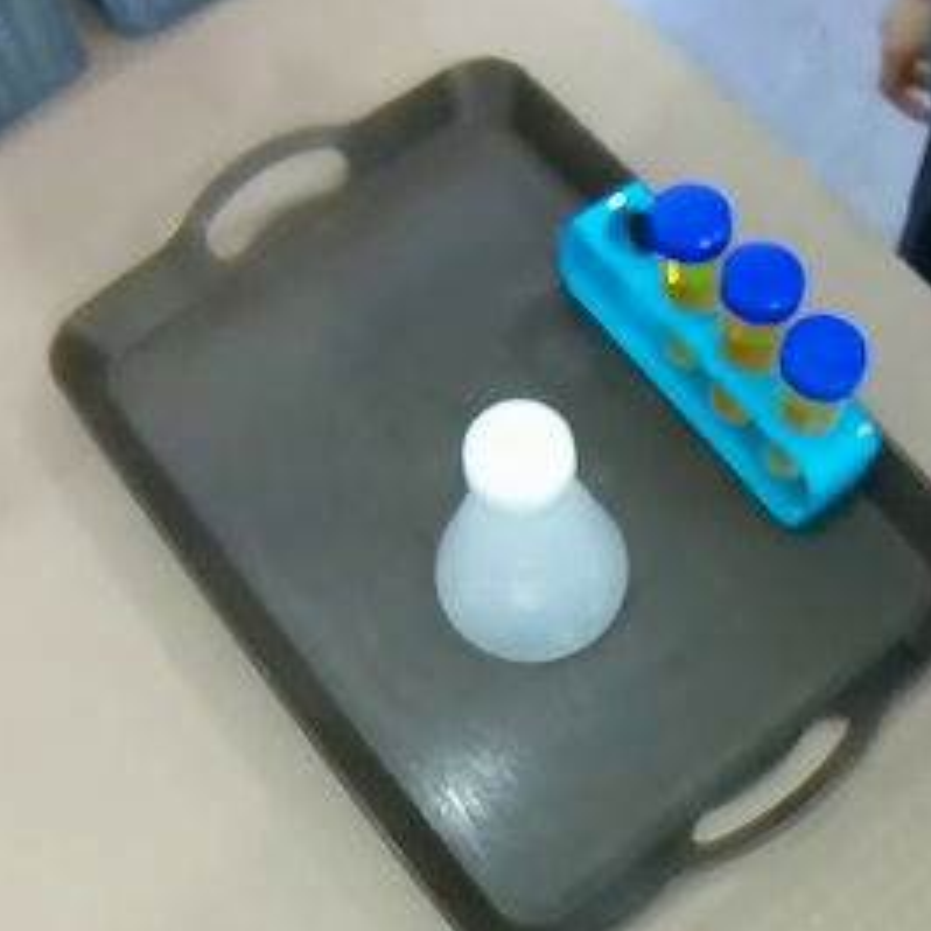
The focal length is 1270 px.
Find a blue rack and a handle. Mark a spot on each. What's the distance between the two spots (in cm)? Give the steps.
Blue rack: pixel (614, 274), depth: about 56.1 cm
Handle: pixel (862, 726), depth: about 52.4 cm
Gap in the image plane: about 22.6 cm
Depth gap = 56.1 - 52.4 = 3.7 cm
Total distance = sqrt(gap in the image plane^2 + depth gap^2) = sqrt(22.6^2 + 3.7^2) = 22.9 cm
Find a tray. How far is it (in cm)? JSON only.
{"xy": [278, 393], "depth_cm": 59.3}
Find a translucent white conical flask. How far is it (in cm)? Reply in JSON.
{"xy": [526, 551], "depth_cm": 48.6}
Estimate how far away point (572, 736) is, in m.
0.549
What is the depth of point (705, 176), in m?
0.638
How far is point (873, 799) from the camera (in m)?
0.547
